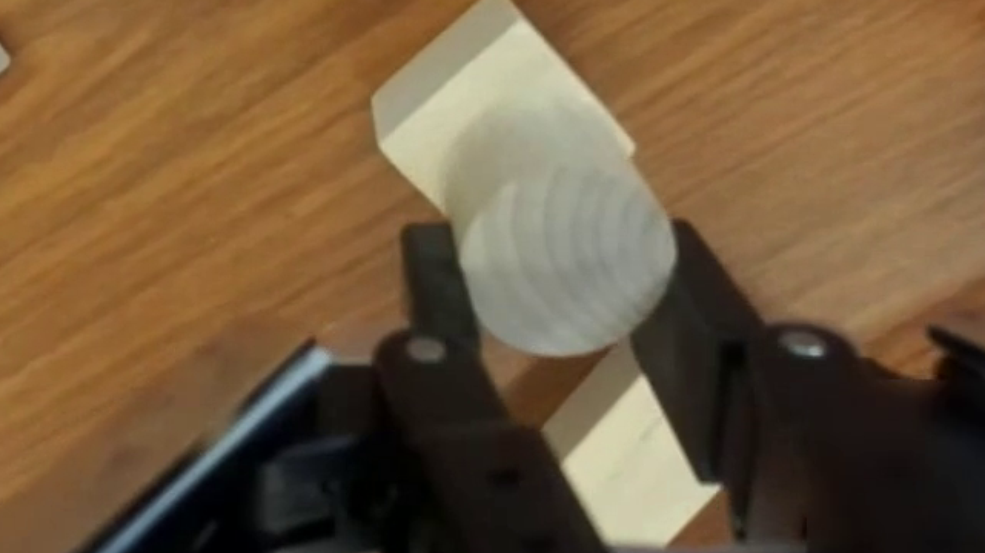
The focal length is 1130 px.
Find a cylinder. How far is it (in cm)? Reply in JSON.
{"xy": [552, 206], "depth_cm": 14.9}
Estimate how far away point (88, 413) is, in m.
0.226
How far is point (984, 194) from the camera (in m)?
0.211
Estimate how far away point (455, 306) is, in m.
0.143
